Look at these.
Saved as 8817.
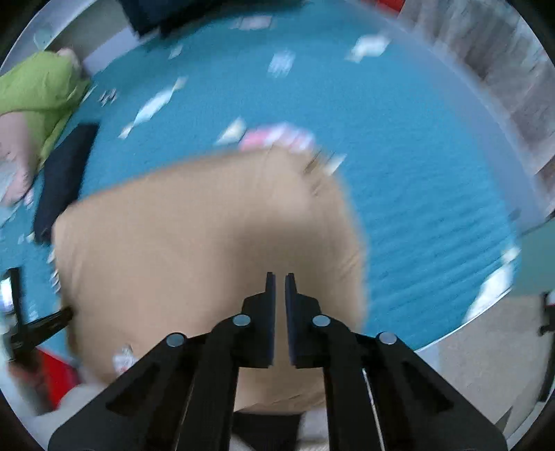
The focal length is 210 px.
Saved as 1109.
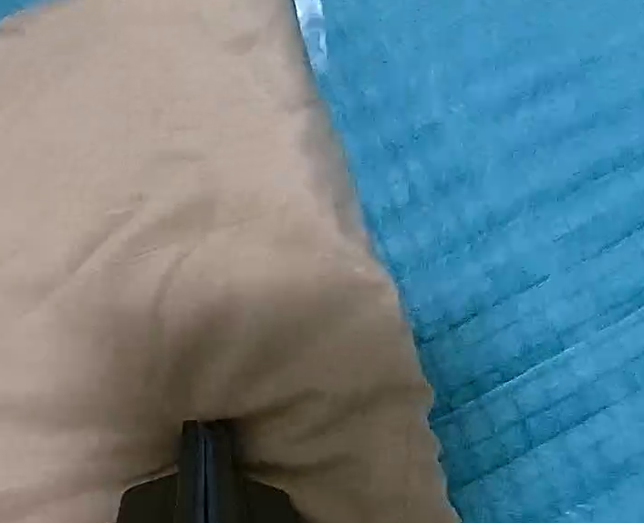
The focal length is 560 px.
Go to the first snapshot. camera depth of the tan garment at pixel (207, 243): 22.3 centimeters
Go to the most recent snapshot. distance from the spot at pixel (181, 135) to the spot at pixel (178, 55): 3.2 centimeters
